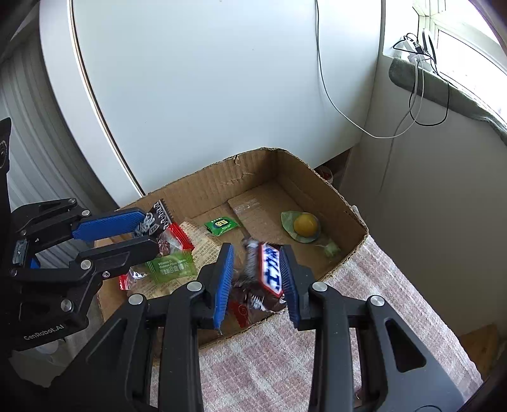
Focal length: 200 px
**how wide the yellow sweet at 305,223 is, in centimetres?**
2.9 centimetres.

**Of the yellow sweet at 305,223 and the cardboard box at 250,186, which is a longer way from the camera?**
The cardboard box.

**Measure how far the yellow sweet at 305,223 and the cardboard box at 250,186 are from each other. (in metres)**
0.098 metres.

